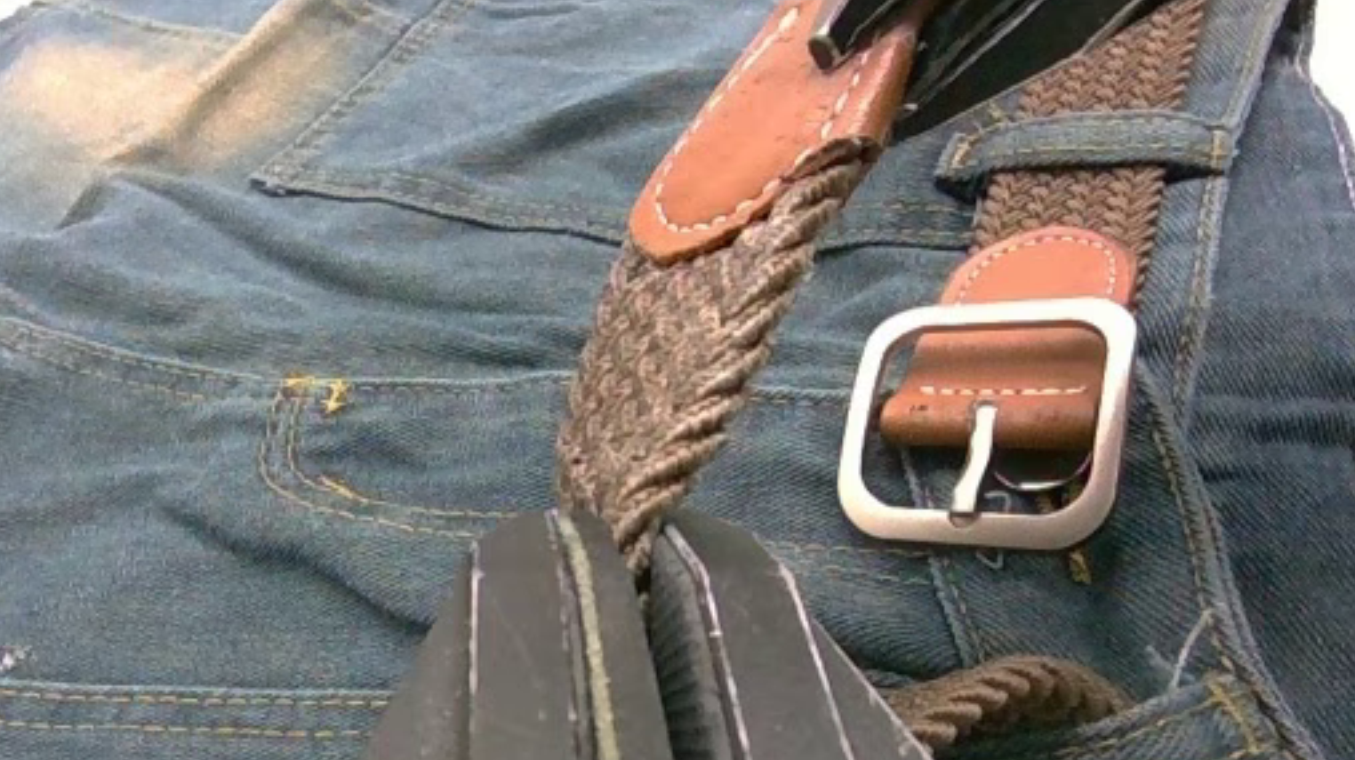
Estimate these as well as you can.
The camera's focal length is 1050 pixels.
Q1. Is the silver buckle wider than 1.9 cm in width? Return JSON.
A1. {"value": true}

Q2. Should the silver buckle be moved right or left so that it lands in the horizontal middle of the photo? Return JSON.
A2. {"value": "left"}

